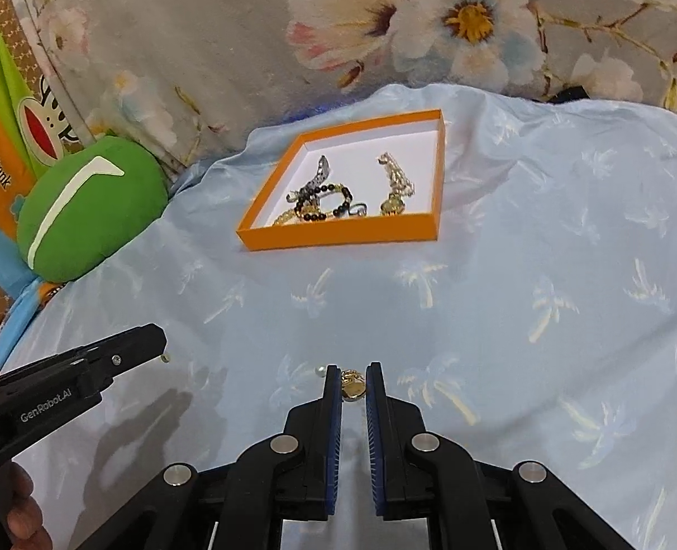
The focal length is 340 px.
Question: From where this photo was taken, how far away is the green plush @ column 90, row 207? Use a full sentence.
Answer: The distance from the camera to the green plush @ column 90, row 207 is 52.1 cm.

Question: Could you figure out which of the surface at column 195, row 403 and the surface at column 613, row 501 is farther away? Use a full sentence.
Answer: Between the surface at column 195, row 403 and the surface at column 613, row 501, the greater distance from the camera belongs to the surface at column 195, row 403.

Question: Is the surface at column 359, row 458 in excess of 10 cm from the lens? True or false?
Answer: true

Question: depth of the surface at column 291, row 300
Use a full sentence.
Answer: The depth of the surface at column 291, row 300 is 28.6 cm.

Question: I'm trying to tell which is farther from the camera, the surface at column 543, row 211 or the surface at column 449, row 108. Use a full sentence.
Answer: Seen from the camera, of the surface at column 543, row 211 and the surface at column 449, row 108 the further one is the surface at column 449, row 108.

